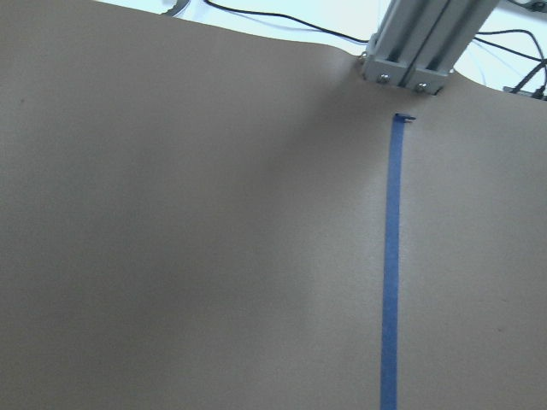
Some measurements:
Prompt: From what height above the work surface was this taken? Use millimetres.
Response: 243mm

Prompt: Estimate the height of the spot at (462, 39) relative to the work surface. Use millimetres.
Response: 59mm

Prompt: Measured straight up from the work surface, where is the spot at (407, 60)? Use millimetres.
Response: 33mm

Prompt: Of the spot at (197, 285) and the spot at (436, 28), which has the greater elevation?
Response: the spot at (436, 28)

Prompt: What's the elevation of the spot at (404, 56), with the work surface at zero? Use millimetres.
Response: 37mm

